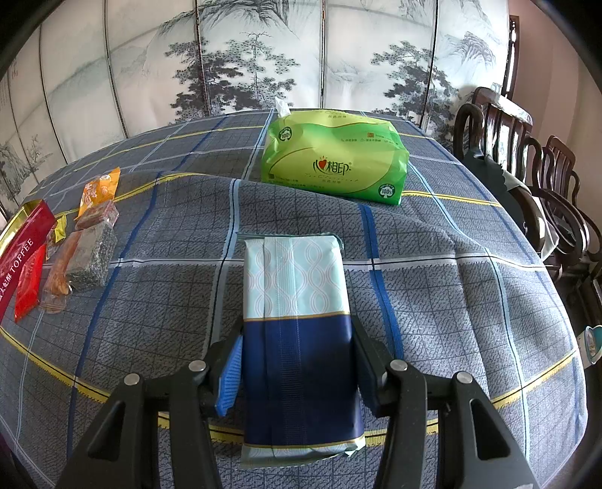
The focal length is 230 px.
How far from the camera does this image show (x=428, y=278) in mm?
141

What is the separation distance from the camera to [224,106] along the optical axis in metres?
0.787

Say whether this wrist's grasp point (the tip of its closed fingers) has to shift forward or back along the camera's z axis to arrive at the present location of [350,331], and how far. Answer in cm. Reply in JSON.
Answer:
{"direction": "back", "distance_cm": 3.2}

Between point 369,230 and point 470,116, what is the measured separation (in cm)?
117.3

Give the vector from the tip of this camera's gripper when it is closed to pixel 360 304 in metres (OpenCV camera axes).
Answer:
(0.037, -0.010, 0.005)

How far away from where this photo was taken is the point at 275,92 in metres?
0.782

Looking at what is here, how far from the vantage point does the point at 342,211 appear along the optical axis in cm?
16.5

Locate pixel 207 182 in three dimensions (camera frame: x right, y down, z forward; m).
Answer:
(-0.084, -0.073, 0.198)

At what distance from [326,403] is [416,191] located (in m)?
0.226

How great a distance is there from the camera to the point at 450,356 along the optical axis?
10.8 centimetres

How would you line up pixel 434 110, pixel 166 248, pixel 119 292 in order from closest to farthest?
pixel 119 292
pixel 166 248
pixel 434 110

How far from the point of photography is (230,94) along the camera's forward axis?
0.748 metres

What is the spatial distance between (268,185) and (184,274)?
99mm

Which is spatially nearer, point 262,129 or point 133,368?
point 133,368

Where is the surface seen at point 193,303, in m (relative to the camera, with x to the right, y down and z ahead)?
(-0.065, 0.027, 0.134)

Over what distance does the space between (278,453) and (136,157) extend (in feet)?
1.546

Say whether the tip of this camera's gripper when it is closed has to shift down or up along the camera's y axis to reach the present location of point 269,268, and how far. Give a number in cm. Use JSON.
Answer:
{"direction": "up", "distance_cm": 3.2}

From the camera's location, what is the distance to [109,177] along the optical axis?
21.4 cm

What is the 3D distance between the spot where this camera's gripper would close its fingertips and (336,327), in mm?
36

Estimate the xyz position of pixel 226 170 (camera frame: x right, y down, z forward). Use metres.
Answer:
(-0.082, -0.105, 0.248)

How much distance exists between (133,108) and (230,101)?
50.3 cm

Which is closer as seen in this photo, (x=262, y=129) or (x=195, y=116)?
(x=262, y=129)

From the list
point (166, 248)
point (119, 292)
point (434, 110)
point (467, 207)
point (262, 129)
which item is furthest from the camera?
point (434, 110)

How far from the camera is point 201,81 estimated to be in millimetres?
676

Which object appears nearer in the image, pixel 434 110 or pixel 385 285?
pixel 385 285

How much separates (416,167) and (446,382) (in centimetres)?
28.1

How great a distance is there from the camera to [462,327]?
0.120 meters
